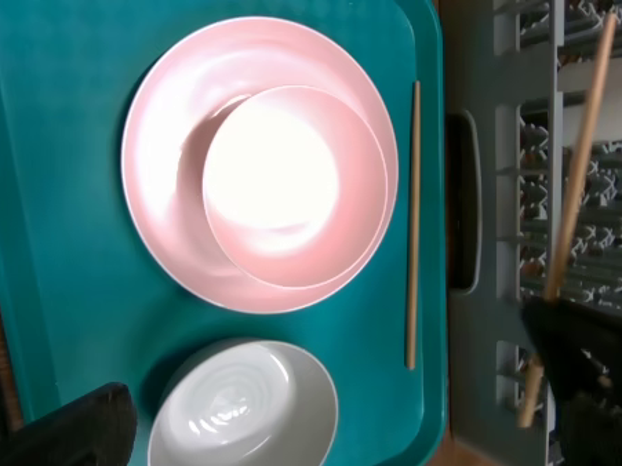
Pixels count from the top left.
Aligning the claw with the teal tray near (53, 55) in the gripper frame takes 15.9 centimeters left and 6.1 centimeters up.
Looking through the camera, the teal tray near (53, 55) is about 23.7 centimeters away.
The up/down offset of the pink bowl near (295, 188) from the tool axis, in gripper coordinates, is 2.7 centimeters down.
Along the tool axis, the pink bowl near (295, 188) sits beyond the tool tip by 22.7 centimeters.
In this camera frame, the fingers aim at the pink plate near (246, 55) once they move up.
